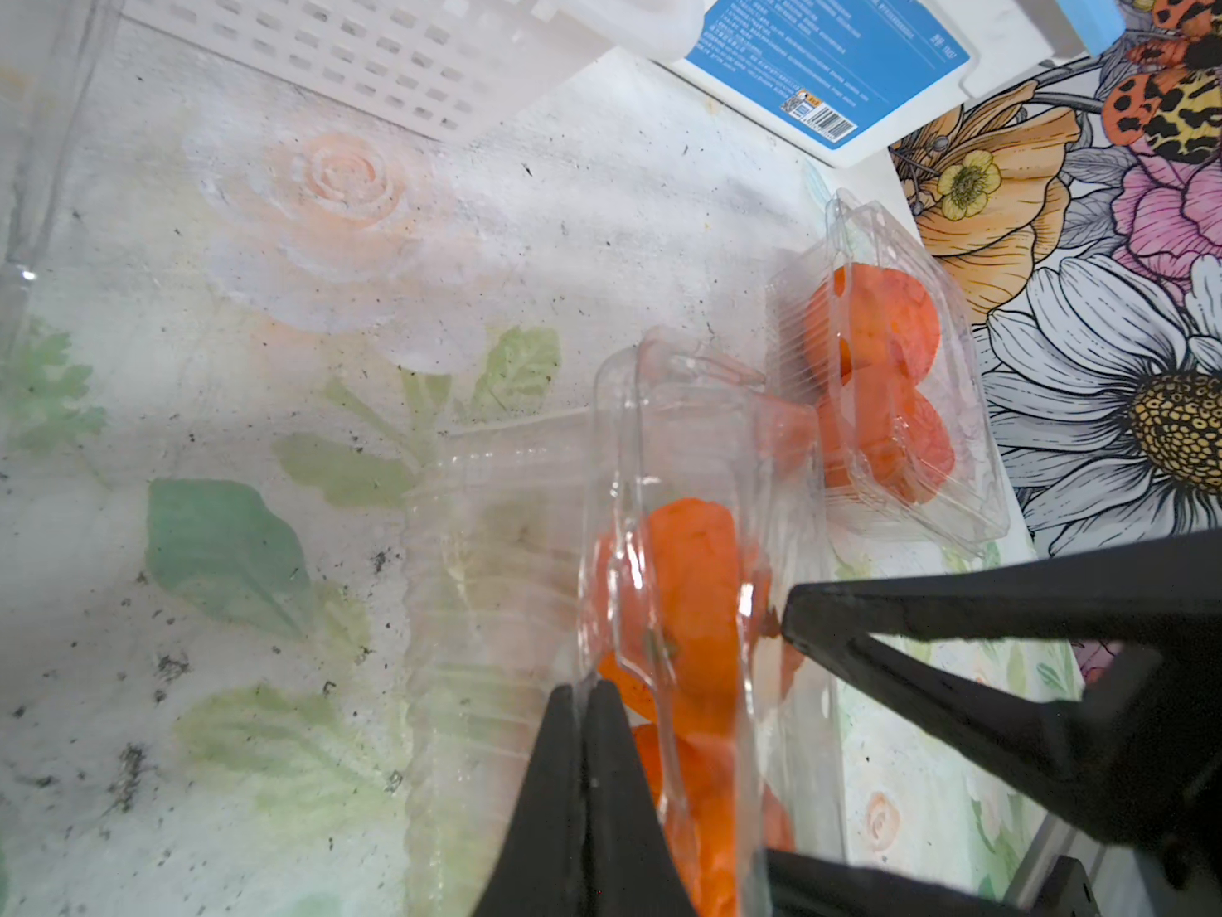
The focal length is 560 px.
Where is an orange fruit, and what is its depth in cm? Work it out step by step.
Position in the image: (891, 342)
Endpoints: (803, 325), (939, 321)
Size in pixels = sqrt((939 - 803)^2 + (325 - 321)^2) = 136 px
Actual size ≈ 7.6 cm
Distance = focal length * actual size / size in pixels = 560 * 7.6 / 136 = 31.3 cm
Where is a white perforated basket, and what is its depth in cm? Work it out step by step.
Position in the image: (427, 23)
Endpoints: (167, 31), (700, 31)
Size in pixels = 700 - 167 = 533 px
Actual size ≈ 16.6 cm
Distance = focal length * actual size / size in pixels = 560 * 16.6 / 533 = 17.4 cm
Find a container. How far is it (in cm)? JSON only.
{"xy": [869, 23], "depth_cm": 33.7}
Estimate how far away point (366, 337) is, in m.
0.189
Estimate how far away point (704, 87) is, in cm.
36.8
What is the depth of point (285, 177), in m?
0.187
